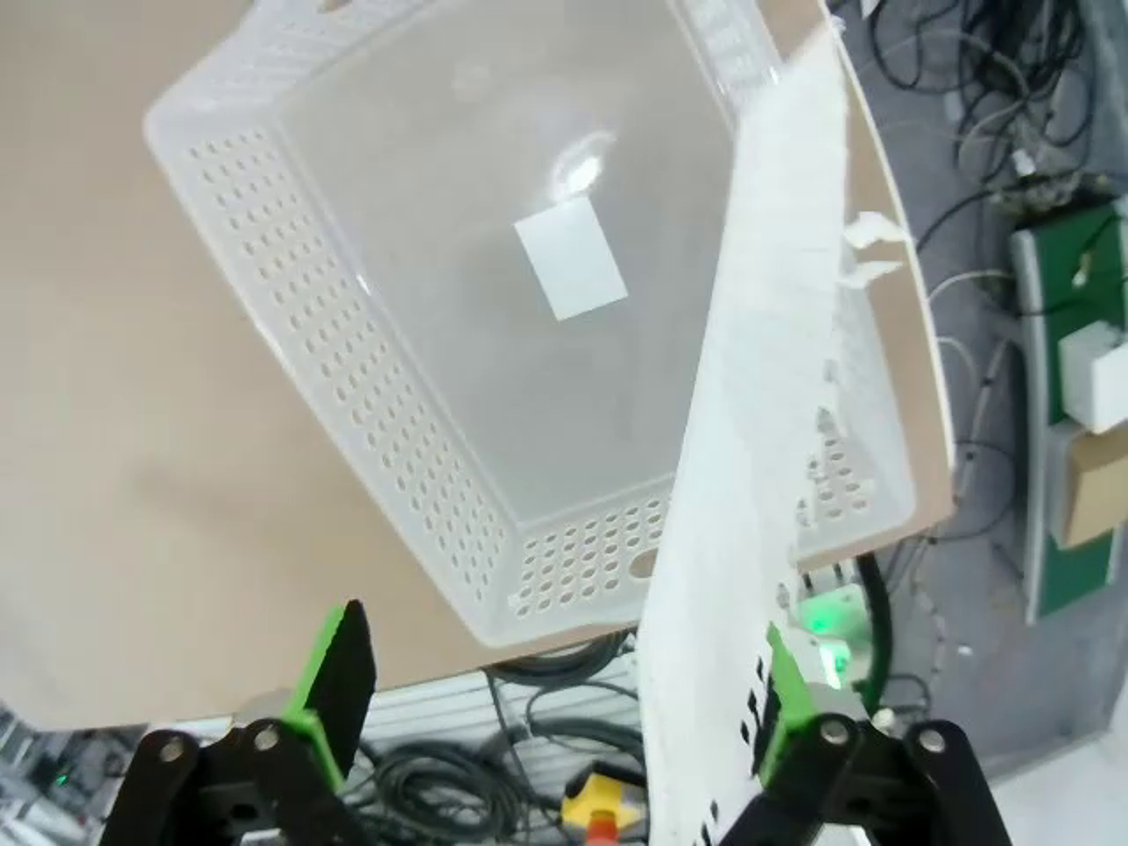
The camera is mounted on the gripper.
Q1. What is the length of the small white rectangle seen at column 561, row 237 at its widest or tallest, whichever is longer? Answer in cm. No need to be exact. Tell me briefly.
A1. Maybe 5cm.

